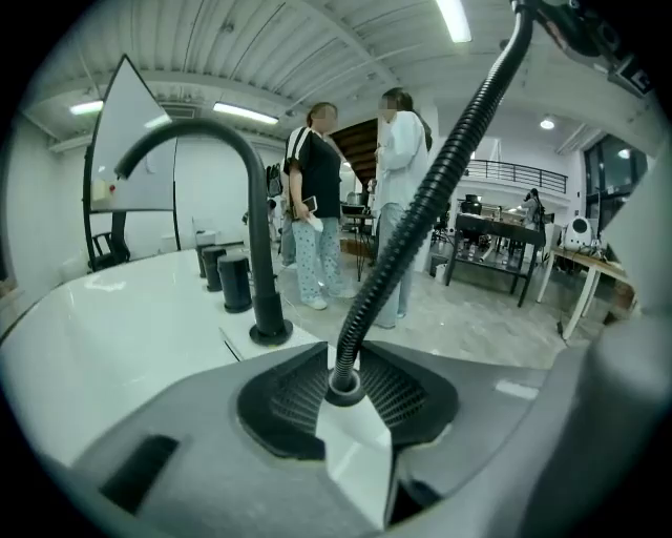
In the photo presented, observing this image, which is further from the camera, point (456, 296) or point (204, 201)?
point (204, 201)

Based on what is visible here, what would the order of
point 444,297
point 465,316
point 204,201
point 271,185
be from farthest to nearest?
1. point 204,201
2. point 271,185
3. point 444,297
4. point 465,316

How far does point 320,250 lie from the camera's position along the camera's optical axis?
1.271 m

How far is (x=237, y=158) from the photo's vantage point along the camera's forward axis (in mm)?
2897

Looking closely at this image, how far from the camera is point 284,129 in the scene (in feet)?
9.798

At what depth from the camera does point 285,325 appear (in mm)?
192

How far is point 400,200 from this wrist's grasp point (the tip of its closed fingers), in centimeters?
87.6

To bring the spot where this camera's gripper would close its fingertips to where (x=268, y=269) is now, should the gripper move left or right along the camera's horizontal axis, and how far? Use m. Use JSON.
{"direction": "left", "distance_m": 0.089}

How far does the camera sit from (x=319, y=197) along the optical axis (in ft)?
3.247

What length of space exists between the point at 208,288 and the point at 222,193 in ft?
13.035

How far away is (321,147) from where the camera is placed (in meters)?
0.873

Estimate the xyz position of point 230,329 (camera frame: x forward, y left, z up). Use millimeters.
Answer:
(189, 156, -89)

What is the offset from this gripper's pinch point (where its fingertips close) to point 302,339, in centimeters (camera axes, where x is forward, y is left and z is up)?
(7.9, 5.6, -4.1)

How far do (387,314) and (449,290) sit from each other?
1153 mm

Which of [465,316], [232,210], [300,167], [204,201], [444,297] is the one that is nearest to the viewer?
[300,167]

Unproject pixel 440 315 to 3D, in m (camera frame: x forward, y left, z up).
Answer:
(1.198, -0.851, -0.423)

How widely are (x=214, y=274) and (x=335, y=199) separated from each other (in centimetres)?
98.0

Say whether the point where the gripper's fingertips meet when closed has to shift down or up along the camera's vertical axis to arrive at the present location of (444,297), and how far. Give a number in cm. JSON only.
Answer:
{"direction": "down", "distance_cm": 28.0}

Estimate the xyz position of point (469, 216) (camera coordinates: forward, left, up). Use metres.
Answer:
(1.447, -1.442, 0.554)

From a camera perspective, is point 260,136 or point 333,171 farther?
point 260,136

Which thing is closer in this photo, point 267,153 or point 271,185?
point 271,185

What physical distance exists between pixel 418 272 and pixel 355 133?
324.3 centimetres

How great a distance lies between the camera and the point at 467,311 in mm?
1224

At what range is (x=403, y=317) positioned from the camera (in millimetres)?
1188

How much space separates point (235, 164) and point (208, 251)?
4.191 m

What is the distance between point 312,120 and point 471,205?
351.6cm

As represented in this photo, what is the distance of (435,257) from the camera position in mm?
2072
